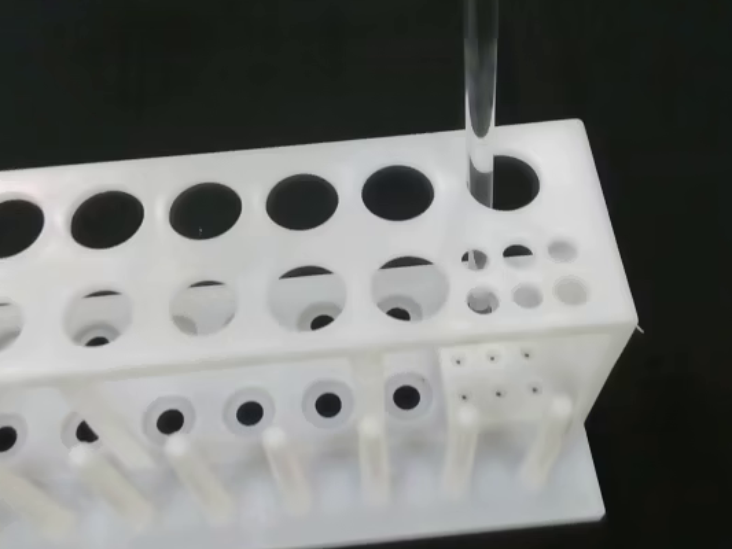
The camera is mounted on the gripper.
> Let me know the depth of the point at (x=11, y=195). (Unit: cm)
25.2 cm
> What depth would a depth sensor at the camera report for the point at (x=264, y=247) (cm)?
23.9 cm
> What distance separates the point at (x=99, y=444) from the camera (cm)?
29.7 cm
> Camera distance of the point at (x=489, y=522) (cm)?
28.1 cm
